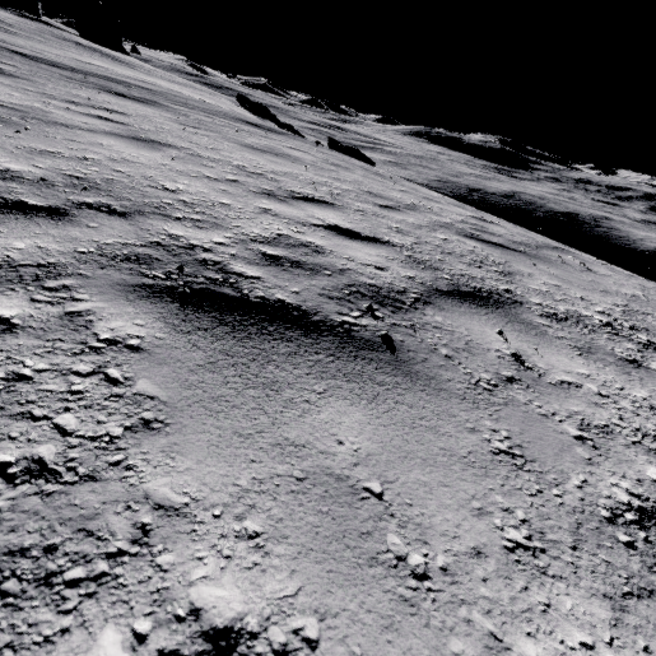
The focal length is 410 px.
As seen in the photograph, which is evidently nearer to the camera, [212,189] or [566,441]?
[566,441]

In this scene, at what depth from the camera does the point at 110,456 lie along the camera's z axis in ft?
3.09

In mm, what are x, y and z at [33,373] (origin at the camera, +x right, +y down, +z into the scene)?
(-818, 127, 1082)

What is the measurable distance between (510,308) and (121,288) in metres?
2.45

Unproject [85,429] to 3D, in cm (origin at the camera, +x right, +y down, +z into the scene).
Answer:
(-60, 25, 98)

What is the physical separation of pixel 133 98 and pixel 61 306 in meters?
9.25

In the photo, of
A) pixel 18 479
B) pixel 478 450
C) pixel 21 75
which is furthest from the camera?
pixel 21 75

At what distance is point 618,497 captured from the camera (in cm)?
140

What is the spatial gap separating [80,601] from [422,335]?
1.70m

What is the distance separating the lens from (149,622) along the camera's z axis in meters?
0.70

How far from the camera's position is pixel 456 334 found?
2.21 meters

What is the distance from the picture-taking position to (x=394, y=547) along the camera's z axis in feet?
3.20

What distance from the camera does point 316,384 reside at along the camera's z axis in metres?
1.44

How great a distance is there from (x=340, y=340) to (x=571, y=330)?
1915mm

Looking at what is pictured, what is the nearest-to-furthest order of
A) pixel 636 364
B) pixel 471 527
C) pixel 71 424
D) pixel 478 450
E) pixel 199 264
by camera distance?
pixel 71 424
pixel 471 527
pixel 478 450
pixel 199 264
pixel 636 364

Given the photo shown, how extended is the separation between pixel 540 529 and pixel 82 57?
24888 mm

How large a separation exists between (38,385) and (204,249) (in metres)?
1.32

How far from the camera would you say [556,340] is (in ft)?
8.47

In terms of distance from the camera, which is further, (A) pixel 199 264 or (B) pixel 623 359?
(B) pixel 623 359

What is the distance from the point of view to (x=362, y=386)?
151 cm

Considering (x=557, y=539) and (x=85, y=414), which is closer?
(x=85, y=414)

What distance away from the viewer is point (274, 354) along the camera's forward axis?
152 cm

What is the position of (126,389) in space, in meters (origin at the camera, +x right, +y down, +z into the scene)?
(-0.58, 0.18, 1.14)
